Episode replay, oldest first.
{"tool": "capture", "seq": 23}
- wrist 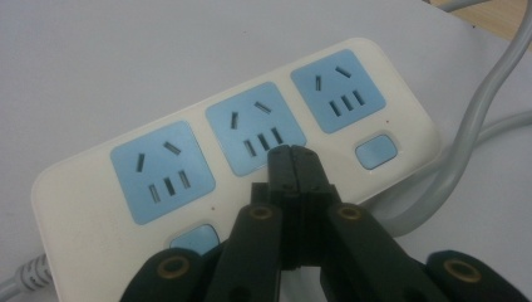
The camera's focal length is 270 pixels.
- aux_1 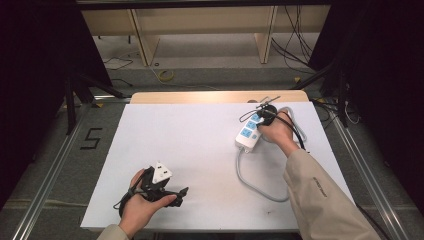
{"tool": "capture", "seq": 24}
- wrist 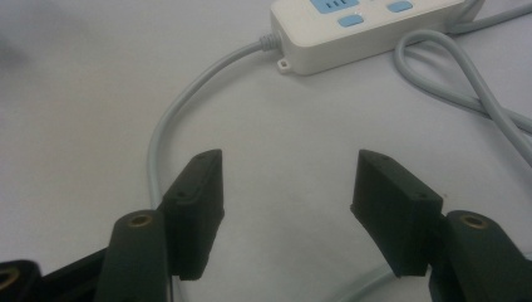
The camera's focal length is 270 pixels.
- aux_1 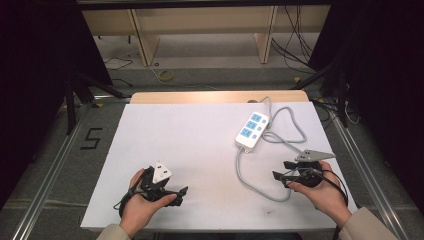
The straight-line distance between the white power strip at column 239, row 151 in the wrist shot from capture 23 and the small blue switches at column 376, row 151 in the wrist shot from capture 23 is 2.3 in.
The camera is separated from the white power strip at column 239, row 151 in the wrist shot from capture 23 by 4.5 in.
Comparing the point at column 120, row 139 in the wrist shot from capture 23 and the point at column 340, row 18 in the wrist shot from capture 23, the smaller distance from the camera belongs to the point at column 120, row 139 in the wrist shot from capture 23.
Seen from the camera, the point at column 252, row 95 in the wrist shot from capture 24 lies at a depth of 8.4 in.
